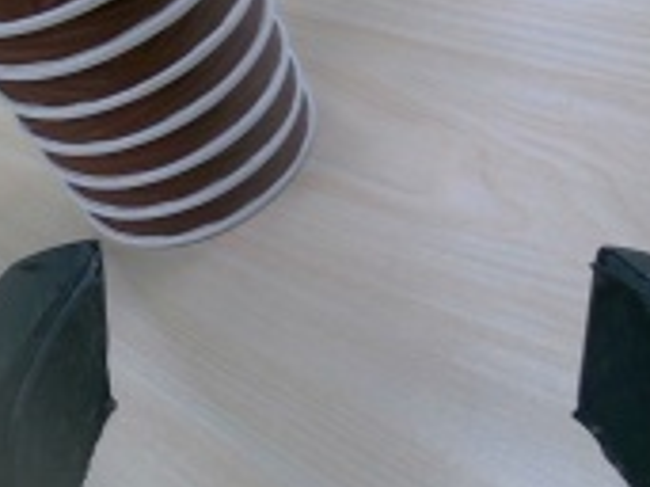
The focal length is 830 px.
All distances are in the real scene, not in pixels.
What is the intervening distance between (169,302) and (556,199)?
0.115 m

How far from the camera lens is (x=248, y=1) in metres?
0.226

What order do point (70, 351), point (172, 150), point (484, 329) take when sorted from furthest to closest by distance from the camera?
point (172, 150), point (484, 329), point (70, 351)

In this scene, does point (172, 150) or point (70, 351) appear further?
point (172, 150)

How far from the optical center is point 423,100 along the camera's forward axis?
0.269 meters

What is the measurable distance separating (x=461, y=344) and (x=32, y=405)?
14.9 cm

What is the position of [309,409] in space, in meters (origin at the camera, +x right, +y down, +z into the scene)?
(-0.004, 0.042, 0.210)

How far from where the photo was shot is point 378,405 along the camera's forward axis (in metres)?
0.206

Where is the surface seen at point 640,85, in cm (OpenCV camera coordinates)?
(9.1, -4.6, 24.7)

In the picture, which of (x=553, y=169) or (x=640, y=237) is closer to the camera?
(x=640, y=237)

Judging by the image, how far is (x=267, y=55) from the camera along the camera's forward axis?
242 millimetres

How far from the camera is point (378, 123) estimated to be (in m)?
0.268

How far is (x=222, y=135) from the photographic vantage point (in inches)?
9.27

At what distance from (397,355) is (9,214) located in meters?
0.161

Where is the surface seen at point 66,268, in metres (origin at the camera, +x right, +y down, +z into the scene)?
(-0.030, 0.003, 0.094)

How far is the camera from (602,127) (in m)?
0.241

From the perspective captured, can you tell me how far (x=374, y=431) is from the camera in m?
0.201

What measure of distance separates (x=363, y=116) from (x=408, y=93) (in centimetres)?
1.7

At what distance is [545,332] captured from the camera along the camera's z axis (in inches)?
8.09

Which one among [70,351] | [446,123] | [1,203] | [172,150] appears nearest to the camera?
[70,351]

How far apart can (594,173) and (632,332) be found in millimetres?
145

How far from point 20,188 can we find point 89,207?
0.189 feet

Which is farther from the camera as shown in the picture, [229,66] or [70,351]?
[229,66]
